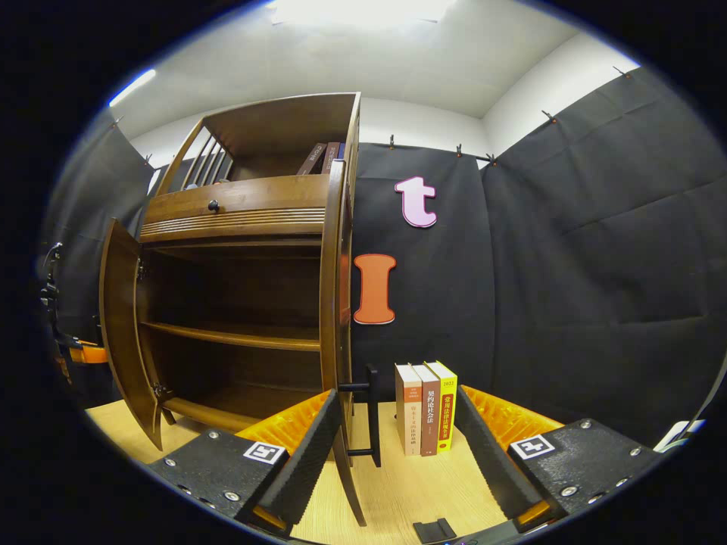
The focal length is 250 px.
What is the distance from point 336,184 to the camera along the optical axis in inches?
7.17

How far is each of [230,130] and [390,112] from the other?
1.90 meters

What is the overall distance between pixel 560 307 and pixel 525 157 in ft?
2.79

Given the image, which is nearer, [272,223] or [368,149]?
[272,223]

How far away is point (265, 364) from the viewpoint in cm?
85.0

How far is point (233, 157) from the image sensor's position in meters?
0.95

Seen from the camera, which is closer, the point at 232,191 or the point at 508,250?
the point at 232,191

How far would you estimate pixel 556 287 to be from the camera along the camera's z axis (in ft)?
2.26

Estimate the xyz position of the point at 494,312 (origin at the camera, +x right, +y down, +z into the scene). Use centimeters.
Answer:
(60.3, 21.4, 99.6)

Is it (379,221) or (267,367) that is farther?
(379,221)

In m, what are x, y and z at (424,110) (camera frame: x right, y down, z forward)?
(0.590, -2.038, 2.042)

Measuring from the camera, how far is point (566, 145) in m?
0.61

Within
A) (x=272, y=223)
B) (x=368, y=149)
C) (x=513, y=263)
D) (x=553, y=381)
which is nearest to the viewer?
(x=272, y=223)

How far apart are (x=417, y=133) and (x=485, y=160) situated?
105.2cm

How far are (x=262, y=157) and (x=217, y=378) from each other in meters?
1.13

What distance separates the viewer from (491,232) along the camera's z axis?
1.12 m

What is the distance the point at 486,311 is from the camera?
3.269 feet

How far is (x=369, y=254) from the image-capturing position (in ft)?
3.34

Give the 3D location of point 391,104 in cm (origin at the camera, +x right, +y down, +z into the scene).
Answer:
(22.8, -206.2, 202.2)

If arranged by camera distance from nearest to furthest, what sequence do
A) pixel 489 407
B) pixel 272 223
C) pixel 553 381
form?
pixel 489 407, pixel 272 223, pixel 553 381

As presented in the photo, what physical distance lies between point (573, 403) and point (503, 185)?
1.21 meters

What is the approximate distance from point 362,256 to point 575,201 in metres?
0.91

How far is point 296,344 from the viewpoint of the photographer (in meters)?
0.47
